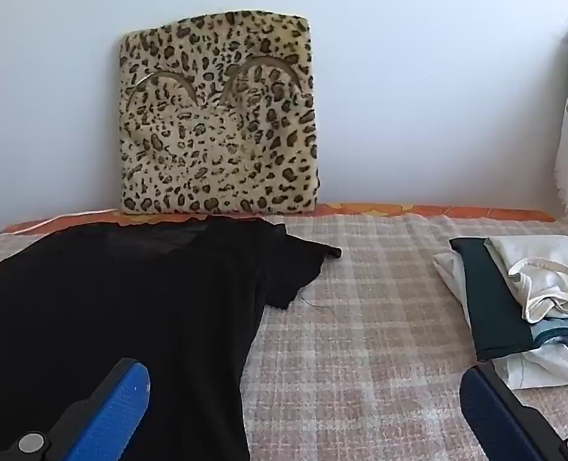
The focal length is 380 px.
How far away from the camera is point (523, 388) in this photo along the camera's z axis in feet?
0.888

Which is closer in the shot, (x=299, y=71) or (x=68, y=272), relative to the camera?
(x=68, y=272)

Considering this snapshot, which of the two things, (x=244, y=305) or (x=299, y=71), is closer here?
(x=244, y=305)

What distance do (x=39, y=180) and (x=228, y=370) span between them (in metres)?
0.725

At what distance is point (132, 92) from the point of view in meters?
0.634

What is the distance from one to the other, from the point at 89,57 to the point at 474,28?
75.8cm

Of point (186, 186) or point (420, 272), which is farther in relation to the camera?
point (186, 186)

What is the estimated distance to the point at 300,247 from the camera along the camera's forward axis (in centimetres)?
50.6

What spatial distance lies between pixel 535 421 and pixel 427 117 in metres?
0.691

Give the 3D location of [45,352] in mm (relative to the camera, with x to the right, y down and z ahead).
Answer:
(-258, 124, 331)

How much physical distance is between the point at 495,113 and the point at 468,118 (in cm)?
6.2

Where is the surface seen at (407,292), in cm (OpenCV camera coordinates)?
(14.3, 7.1, 41.9)

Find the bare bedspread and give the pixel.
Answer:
(391, 452)

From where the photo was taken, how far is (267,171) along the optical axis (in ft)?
2.084

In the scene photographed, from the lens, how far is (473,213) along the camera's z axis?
644mm

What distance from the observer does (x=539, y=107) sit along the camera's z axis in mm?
631

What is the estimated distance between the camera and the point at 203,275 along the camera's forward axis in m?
0.452

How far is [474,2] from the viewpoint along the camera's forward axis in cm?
56.4
